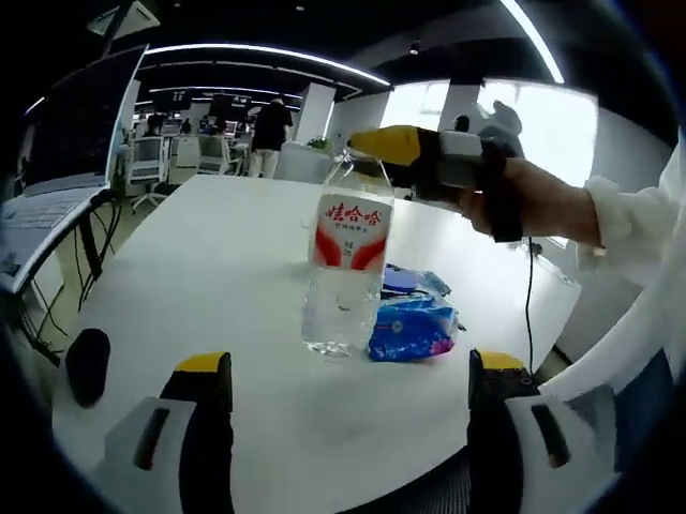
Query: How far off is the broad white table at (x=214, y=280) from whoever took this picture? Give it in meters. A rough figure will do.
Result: 0.32 m
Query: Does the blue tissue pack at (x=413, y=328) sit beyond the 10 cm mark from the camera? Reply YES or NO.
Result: YES
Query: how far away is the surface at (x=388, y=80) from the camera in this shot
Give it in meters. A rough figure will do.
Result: 3.68 m
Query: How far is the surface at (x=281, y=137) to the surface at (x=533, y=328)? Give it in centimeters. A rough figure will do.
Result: 279 cm
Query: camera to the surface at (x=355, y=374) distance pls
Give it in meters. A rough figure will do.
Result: 0.24 m
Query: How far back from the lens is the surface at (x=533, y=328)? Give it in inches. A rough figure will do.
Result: 16 in
